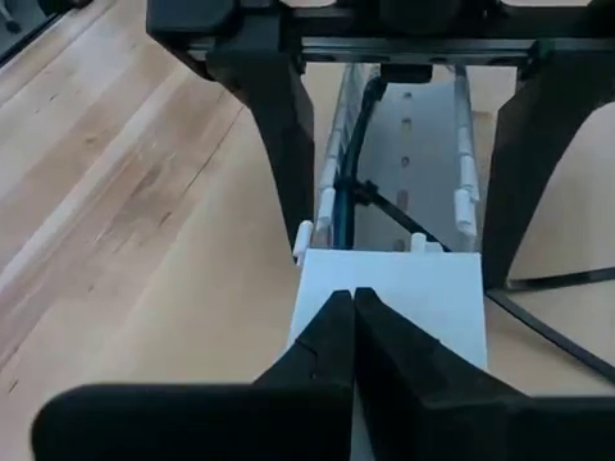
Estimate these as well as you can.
**Looking at this photo, what's the depth of point x=76, y=56? No need to be exact.**
roughly 29 cm

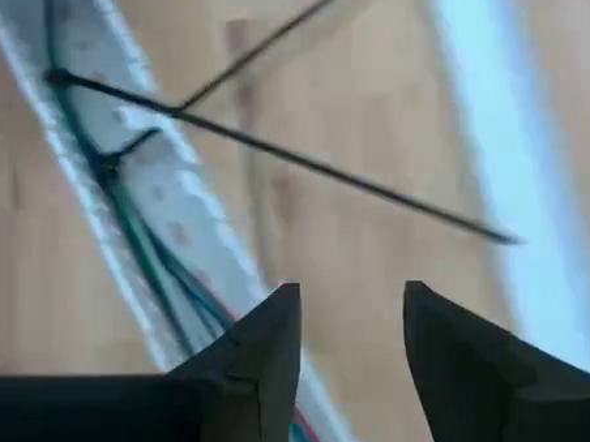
**Looking at this photo, what's the depth of point x=120, y=283? No need to be exact.**
roughly 22 cm

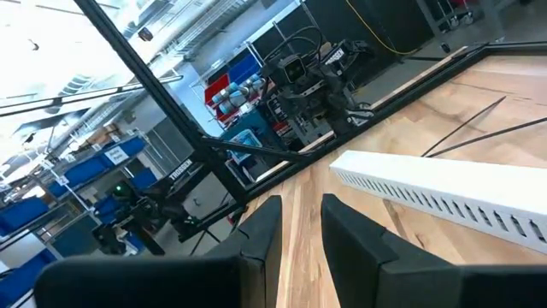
**Looking at this photo, what's the depth of point x=72, y=54? No need to be exact.**
roughly 390 cm

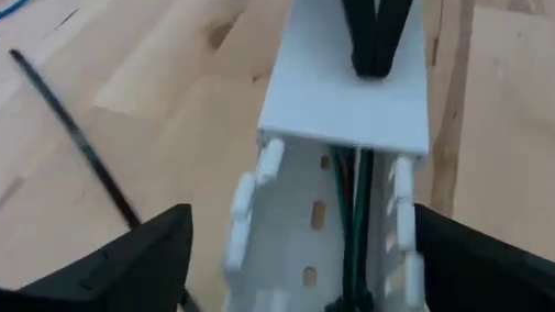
**Looking at this photo, what's the depth of point x=58, y=246? No need to be exact.**
roughly 13 cm

